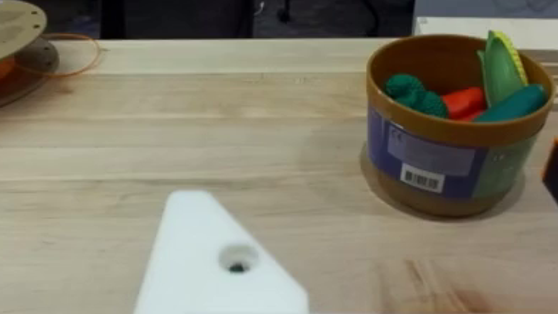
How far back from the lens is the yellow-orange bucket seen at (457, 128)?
Depth: 334 millimetres.
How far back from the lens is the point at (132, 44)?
Depth: 652 millimetres.
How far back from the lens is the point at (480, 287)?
Depth: 350 millimetres.
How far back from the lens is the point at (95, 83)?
Depth: 582 millimetres.
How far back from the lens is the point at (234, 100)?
Depth: 545 millimetres.
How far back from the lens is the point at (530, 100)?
Depth: 353 millimetres.
